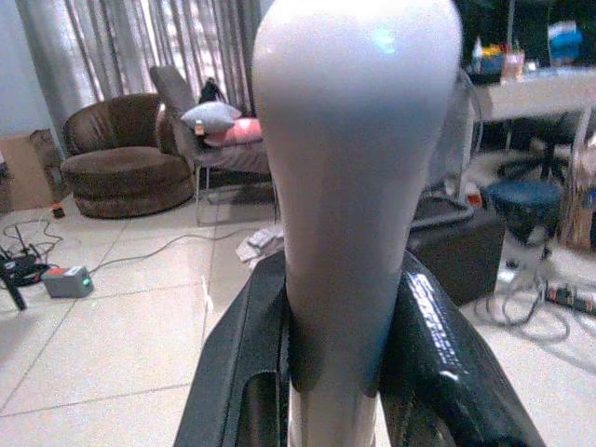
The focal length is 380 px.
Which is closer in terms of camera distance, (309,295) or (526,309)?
(309,295)

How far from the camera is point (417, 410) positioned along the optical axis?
0.06 meters

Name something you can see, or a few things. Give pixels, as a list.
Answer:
- white broom handle (358, 169)

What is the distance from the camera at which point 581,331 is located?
105.5 cm

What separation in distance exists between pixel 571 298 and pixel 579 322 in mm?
90

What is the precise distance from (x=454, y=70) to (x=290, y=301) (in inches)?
1.84

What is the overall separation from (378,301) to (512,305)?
1306 millimetres

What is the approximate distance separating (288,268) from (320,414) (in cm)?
3.6

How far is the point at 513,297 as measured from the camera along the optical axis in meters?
1.21

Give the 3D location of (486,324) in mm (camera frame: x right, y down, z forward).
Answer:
(548, 297, 1111)

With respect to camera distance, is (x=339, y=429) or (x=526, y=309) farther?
(x=526, y=309)

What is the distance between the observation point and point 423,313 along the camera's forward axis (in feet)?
0.21

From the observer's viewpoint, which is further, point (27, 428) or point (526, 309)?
point (526, 309)

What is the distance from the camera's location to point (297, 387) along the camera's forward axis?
0.07m

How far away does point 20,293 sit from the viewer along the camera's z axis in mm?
1422

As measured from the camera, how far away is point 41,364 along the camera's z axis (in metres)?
1.12

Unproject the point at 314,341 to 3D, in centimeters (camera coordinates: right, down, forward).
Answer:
(0.2, 2.1, 6.7)

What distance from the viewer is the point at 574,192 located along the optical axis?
1353 mm
